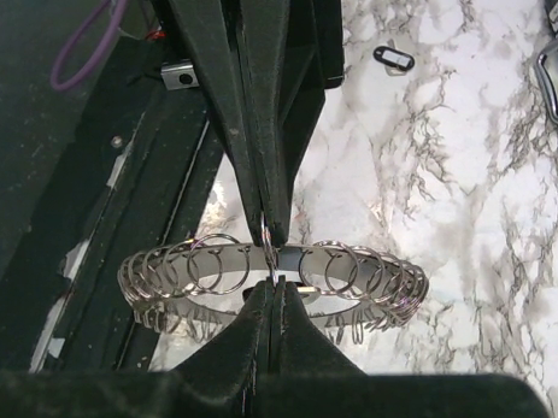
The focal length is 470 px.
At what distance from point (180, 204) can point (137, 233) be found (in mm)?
49

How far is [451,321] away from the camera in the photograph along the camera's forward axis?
0.42 m

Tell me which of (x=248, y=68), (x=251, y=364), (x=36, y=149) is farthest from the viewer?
(x=36, y=149)

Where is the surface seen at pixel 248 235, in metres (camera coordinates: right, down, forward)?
(-0.028, 0.025, 0.452)

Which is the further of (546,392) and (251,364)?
(546,392)

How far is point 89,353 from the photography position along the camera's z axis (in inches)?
15.97

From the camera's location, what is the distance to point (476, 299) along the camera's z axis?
426 mm

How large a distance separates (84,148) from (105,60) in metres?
0.11

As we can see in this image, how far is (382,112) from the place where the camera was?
1.681 ft

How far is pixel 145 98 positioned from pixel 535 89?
434 mm

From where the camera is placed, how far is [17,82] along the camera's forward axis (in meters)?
0.52

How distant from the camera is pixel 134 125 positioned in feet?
1.64

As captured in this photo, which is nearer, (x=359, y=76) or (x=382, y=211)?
(x=382, y=211)

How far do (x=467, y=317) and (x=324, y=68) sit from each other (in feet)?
1.01

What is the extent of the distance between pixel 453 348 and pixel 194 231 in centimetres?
26.1

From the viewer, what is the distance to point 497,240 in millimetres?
451

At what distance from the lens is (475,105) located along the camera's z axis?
51.8 centimetres

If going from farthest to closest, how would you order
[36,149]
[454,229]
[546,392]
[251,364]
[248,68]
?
[36,149] > [454,229] > [546,392] > [248,68] > [251,364]

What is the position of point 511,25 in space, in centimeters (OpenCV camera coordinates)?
(28.2, -22.2, 56.8)

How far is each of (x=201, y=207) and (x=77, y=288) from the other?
13.4cm

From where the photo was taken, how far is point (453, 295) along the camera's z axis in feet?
1.40

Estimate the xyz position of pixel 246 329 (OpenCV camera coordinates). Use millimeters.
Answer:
(-7, 27, 103)

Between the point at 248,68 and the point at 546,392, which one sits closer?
the point at 248,68
